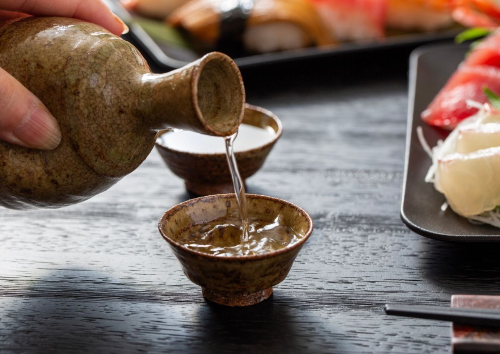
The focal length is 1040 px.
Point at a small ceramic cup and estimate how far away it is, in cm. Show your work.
Location: (235, 269)
Opposite edges: (161, 234), (298, 252)
Span in the image = √((298 − 161)² + (252 − 234)²) = 138 px
Real span ≈ 5.6 cm
Distance = focal length × real span ÷ span in the image = 1040 × 5.6 ÷ 138 = 42.2 cm
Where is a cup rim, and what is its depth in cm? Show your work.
Location: (239, 257)
Opposite edges: (158, 229), (311, 230)
Span in the image = √((311 − 158)² + (230 − 229)²) = 153 px
Real span ≈ 6.1 cm
Distance = focal length × real span ÷ span in the image = 1040 × 6.1 ÷ 153 = 41.5 cm
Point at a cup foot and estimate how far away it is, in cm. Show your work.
Location: (237, 297)
Opposite edges: (205, 297), (270, 295)
Span in the image = √((270 − 205)² + (297 − 295)²) = 65 px
Real span ≈ 2.7 cm
Distance = focal length × real span ÷ span in the image = 1040 × 2.7 ÷ 65 = 43.2 cm
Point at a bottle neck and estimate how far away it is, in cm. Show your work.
Location: (195, 97)
Opposite edges: (137, 104), (244, 92)
Span in the image = √((244 − 137)² + (104 − 92)²) = 108 px
Real span ≈ 4.3 cm
Distance = focal length × real span ÷ span in the image = 1040 × 4.3 ÷ 108 = 41.4 cm
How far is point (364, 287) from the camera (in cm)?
45.2
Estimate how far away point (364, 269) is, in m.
0.470
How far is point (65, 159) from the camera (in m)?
0.422
